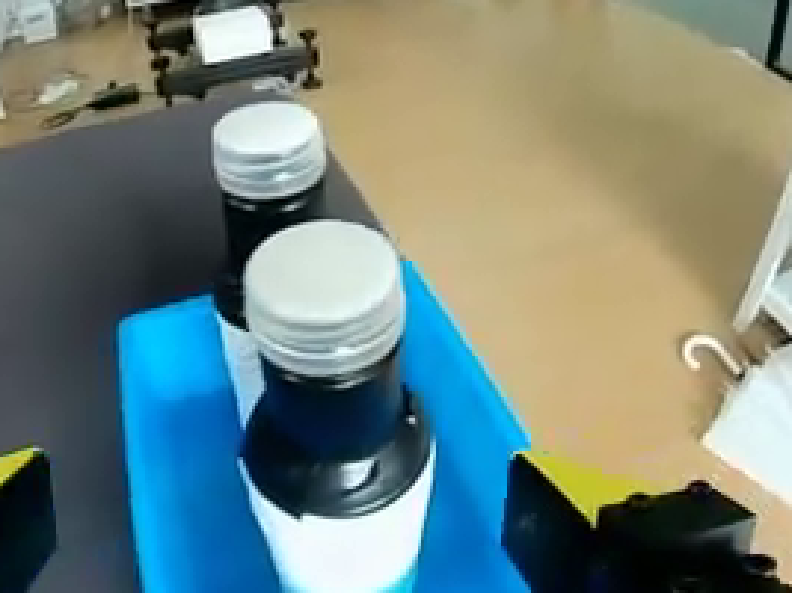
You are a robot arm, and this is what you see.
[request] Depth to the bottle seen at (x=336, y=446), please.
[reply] 0.168 metres
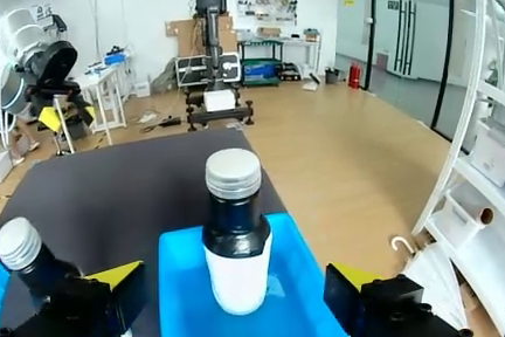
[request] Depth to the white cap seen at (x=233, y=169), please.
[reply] 0.169 metres
